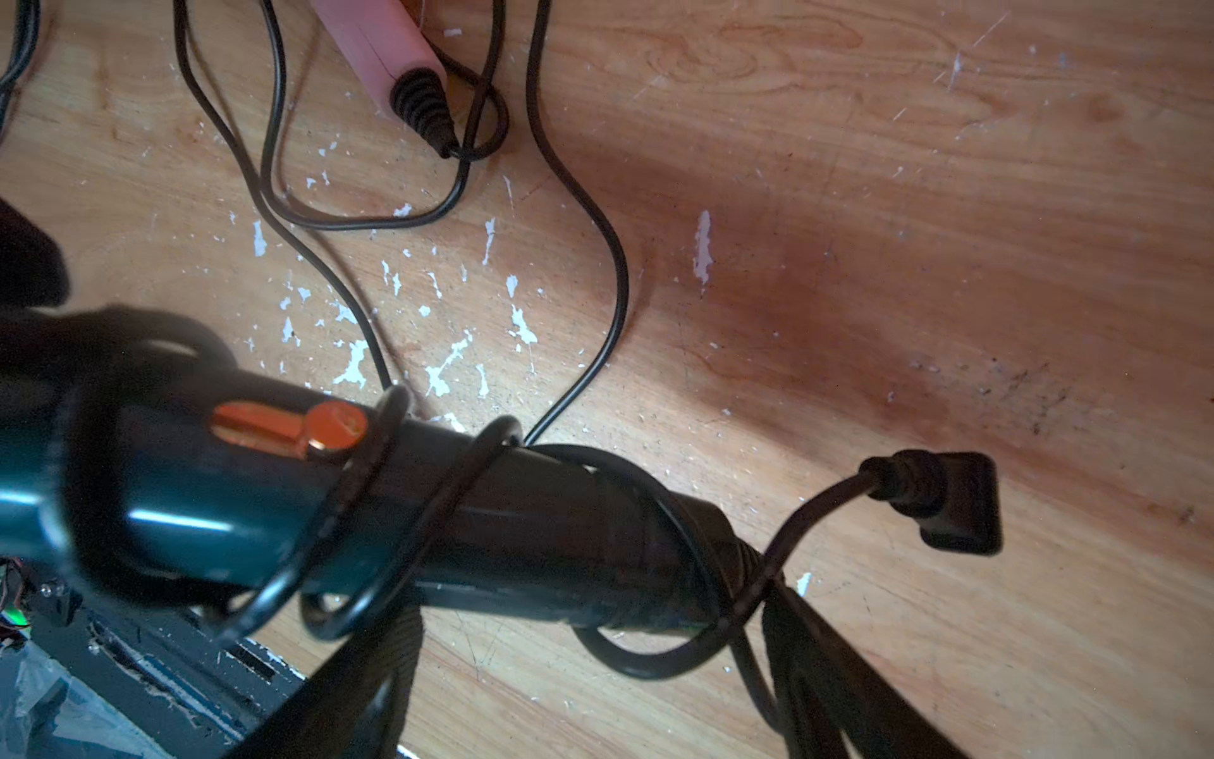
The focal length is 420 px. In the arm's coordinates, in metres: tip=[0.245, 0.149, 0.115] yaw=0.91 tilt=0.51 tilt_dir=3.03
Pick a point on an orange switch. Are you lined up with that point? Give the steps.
Orange switch: pixel (289, 427)
Going straight down, the gripper lands at: (596, 612)
Offset right in the image ≈ -0.042 m
Offset up in the image ≈ 0.042 m
Image right, in the arm's axes = (cos(yaw), sin(yaw)) = (cos(0.91), sin(0.91)) = (0.614, 0.790)
Image up, in the arm's axes = (-sin(yaw), cos(yaw)) = (-0.790, 0.614)
Move = offset right × image right + offset up × image up = -0.042 × (0.614, 0.790) + 0.042 × (-0.790, 0.614) = (-0.059, -0.007) m
Goal = tip + move = (0.245, 0.149) + (-0.059, -0.007) = (0.186, 0.142) m
Length of the move = √((-0.059)² + (-0.007)²) = 0.059 m
Lined up (within 0.02 m)? 0.059 ≥ 0.02, so no
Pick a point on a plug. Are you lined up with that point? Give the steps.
Plug: pixel (953, 502)
Going straight down, the gripper lands at: (596, 612)
Offset right in the image ≈ 0.082 m
Offset up in the image ≈ 0.020 m
Image right, in the arm's axes = (cos(yaw), sin(yaw)) = (cos(0.91), sin(0.91)) = (0.614, 0.790)
Image up, in the arm's axes = (-sin(yaw), cos(yaw)) = (-0.790, 0.614)
Move = offset right × image right + offset up × image up = 0.082 × (0.614, 0.790) + 0.020 × (-0.790, 0.614) = (0.035, 0.077) m
Goal = tip + move = (0.245, 0.149) + (0.035, 0.077) = (0.280, 0.226) m
Length of the move = √(0.035² + 0.077²) = 0.085 m
Lined up (within 0.02 m)? 0.085 ≥ 0.02, so no
